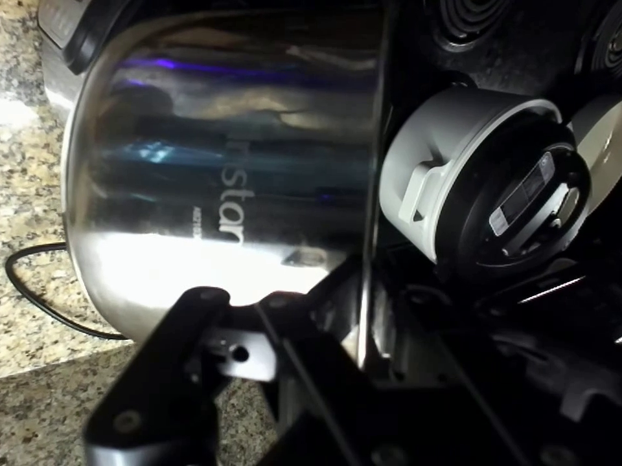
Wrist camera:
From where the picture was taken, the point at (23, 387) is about 53 centimeters away.
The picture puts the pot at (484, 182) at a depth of 54 centimeters.
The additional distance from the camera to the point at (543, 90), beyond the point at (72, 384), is 28 centimeters.
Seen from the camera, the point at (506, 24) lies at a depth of 68 centimeters.
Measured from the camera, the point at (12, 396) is 51 centimeters away.
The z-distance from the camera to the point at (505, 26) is 68 centimeters.
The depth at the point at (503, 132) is 56 centimeters.
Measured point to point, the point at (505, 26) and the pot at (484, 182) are 28 centimeters apart.
